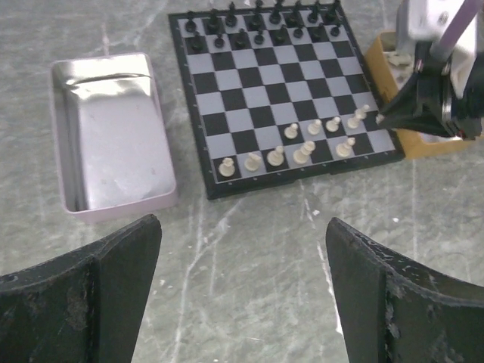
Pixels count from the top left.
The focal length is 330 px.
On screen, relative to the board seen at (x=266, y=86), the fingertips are lower.
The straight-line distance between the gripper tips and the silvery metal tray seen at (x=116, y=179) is 0.296 m.
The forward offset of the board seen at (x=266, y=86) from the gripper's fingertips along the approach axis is 0.313 m.
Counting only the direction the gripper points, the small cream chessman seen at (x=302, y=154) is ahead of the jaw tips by 0.214 m.
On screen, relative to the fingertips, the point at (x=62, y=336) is lower.
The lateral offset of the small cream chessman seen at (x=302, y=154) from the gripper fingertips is 0.064 m right.
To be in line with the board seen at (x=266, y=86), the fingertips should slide 0.018 m right.
